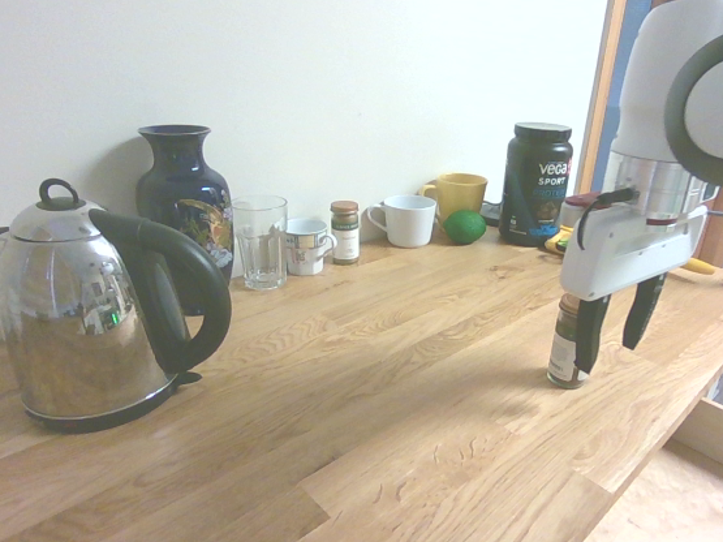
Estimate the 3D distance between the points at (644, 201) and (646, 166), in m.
0.03
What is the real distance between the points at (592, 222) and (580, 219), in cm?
1.5
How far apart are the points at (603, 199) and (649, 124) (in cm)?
7.7
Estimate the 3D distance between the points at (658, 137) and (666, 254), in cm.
13.8
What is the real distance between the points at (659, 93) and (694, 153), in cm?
10.8
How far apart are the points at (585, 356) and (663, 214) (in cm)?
16.3
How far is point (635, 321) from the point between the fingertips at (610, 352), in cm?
4.9
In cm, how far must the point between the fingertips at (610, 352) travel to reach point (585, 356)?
5.1
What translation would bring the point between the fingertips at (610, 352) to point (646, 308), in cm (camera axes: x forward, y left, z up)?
-0.3, -3.9, 5.0
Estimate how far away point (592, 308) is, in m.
0.50
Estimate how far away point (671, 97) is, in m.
0.36
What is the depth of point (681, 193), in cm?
45.0
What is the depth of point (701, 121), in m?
0.33
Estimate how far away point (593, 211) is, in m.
0.44
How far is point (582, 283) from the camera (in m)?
0.46
